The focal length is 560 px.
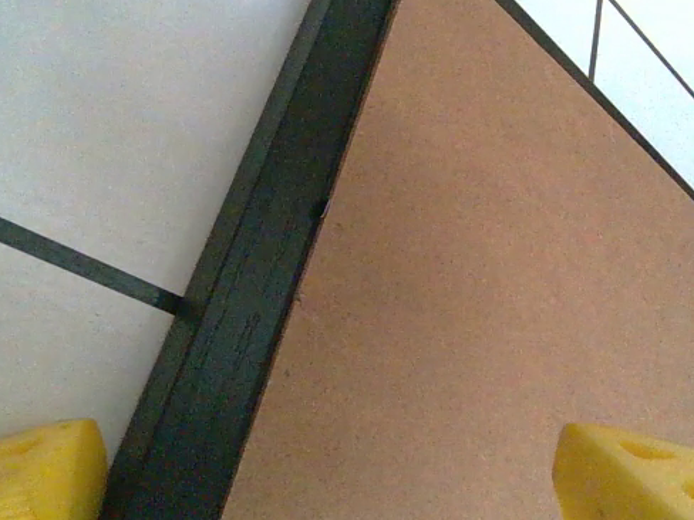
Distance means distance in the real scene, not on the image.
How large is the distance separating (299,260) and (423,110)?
61 millimetres

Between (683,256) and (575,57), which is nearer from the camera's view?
(575,57)

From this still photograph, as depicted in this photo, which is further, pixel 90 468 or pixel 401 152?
pixel 401 152

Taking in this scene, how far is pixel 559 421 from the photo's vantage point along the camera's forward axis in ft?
0.58

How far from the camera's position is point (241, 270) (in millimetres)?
111

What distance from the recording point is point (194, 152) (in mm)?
118

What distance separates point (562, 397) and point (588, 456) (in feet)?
0.32

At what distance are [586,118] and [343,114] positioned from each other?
0.12m

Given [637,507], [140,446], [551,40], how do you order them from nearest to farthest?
[637,507] → [140,446] → [551,40]

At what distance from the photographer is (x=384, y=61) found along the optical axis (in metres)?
0.14

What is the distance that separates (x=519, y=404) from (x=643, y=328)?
0.08 meters

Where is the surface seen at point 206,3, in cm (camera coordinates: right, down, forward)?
(-3.2, -5.9, 12.6)

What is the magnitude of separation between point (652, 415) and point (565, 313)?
6.4 cm

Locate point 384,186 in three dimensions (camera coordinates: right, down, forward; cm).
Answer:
(0.9, -1.8, 14.0)

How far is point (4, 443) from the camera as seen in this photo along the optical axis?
7.9 centimetres

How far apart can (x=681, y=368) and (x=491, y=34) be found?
154mm

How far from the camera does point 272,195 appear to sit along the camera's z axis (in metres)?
0.12

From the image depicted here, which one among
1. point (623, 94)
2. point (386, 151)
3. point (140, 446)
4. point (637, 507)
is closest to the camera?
point (637, 507)

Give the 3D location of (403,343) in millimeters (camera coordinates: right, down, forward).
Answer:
(13, 20, 138)

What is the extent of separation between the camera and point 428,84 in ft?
0.51

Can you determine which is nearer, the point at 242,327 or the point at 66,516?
the point at 66,516

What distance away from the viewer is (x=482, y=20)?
0.18 m

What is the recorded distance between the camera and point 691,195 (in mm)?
265
